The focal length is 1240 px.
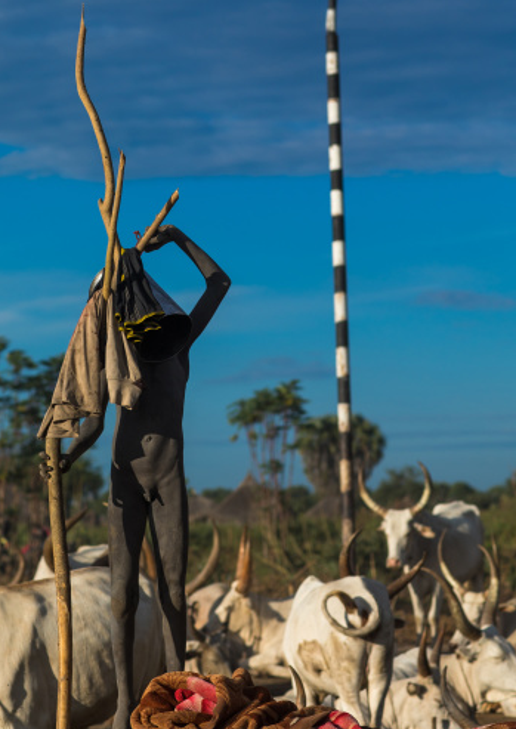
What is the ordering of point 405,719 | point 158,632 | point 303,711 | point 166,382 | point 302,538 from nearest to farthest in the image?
point 303,711 → point 166,382 → point 158,632 → point 405,719 → point 302,538

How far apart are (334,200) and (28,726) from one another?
885cm

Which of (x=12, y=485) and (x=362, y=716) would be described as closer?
(x=362, y=716)

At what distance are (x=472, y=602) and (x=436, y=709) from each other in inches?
169

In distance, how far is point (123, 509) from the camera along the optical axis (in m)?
6.25

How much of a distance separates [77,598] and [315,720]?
122 inches

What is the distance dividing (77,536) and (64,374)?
1980cm

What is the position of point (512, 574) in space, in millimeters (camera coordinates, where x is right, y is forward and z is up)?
(4082, 20248, -3367)

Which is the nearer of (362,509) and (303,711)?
(303,711)

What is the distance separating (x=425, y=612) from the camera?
1496 cm

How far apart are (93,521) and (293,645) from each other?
885 inches

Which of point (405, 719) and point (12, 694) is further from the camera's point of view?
point (405, 719)

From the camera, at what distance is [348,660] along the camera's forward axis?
8.94m

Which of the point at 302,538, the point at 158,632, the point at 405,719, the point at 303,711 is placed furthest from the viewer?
the point at 302,538

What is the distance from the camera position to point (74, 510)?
2744 centimetres

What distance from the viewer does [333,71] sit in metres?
15.1

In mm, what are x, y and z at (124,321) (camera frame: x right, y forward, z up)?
(-629, 5835, 202)

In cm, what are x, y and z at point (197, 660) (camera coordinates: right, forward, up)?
(-56, 1162, -274)

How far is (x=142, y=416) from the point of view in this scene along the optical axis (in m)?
6.21

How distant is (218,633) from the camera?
1252cm

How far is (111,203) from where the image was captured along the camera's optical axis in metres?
5.78

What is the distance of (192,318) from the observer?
6.35 meters

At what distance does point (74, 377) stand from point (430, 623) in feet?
32.1
